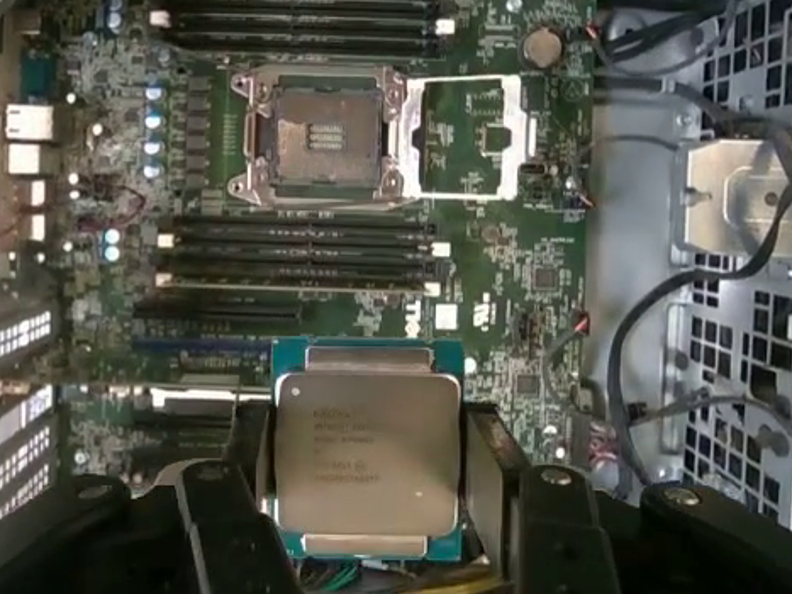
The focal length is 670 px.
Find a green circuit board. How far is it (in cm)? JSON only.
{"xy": [511, 297], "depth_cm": 36.6}
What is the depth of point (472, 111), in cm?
36.2
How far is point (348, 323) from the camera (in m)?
0.366
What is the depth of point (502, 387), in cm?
36.8
